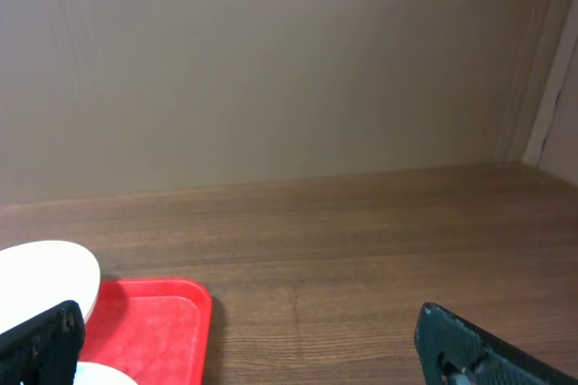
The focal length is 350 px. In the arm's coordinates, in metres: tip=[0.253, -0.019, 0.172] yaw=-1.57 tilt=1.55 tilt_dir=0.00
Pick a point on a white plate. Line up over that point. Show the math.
White plate: at (2, 289)
Spot straight below the gripper: below the image
Offset right in the image ≈ -0.284 m
Offset up in the image ≈ 0.224 m
Image right, in the arm's axes = (cos(yaw), sin(yaw)) = (cos(-1.57), sin(-1.57)) = (0.001, -1.000)
Image up, in the arm's axes = (-sin(yaw), cos(yaw)) = (1.000, 0.001)
Move = offset right · image right + offset up · image up = -0.284 · (0.001, -1.000) + 0.224 · (1.000, 0.001) = (0.224, 0.284) m
Target = tip + move = (0.253, -0.019) + (0.224, 0.284) = (0.477, 0.265) m
Length of the move = √(0.224² + 0.284²) = 0.362 m
Lined up before moving (within 0.02 m)? 0.362 ≥ 0.02, so no
